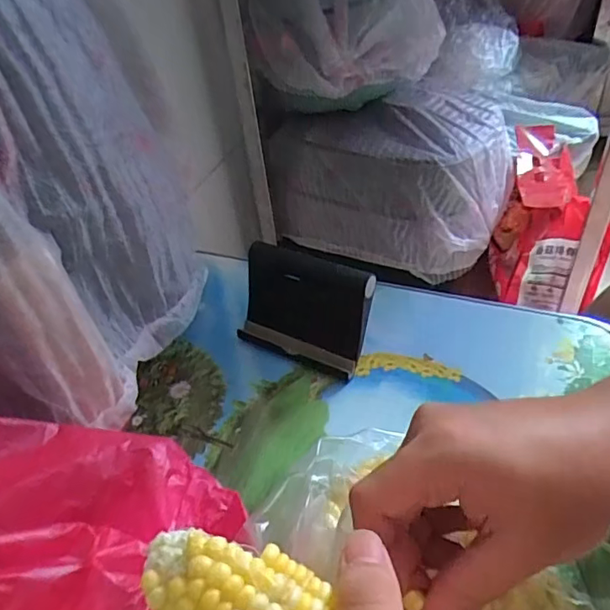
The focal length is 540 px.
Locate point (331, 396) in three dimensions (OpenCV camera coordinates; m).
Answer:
(0.018, 0.064, 0.376)

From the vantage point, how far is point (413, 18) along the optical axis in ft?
2.342

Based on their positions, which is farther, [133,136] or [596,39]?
[596,39]

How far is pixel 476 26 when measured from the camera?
3.464 feet

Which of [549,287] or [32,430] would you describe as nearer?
[32,430]

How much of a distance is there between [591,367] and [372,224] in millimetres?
453

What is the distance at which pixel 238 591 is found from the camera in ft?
0.530

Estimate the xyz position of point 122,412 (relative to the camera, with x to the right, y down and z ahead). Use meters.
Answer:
(-0.105, 0.062, 0.311)

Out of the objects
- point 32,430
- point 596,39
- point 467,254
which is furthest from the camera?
point 596,39

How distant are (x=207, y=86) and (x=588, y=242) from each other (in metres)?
0.569

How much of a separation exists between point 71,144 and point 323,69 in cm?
50.5

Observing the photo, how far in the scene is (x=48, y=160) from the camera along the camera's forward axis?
0.287 m

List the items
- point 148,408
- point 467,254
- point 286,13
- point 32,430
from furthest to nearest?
point 467,254 > point 286,13 > point 148,408 > point 32,430

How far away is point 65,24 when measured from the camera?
295 mm

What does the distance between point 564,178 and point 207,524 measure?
800 mm

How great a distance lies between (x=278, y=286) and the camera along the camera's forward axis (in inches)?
15.89

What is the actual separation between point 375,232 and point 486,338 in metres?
0.412

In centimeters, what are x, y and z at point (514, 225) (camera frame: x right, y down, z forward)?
(36.2, -13.7, 93.1)

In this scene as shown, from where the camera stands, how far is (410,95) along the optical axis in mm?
789

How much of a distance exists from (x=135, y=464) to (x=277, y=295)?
177 mm

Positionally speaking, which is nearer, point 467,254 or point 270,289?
point 270,289

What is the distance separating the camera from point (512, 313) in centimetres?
42.3

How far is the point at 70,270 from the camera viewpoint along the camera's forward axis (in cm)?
31.3
